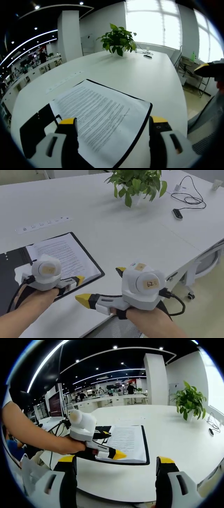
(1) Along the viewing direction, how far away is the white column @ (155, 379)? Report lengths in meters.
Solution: Around 2.00 m
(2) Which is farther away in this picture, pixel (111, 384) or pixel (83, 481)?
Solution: Pixel (111, 384)
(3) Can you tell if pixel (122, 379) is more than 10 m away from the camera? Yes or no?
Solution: No
